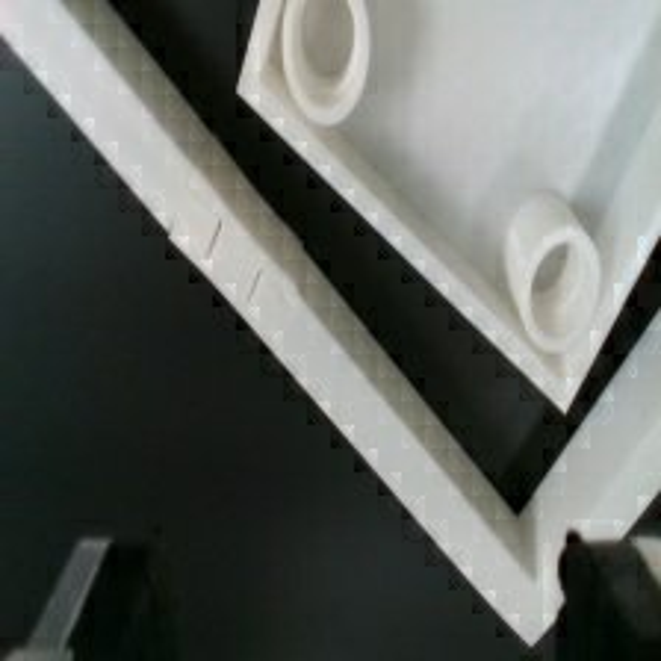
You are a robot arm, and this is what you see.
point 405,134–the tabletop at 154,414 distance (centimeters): 15.3
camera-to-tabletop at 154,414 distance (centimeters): 24.9
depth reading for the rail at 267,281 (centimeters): 19.9
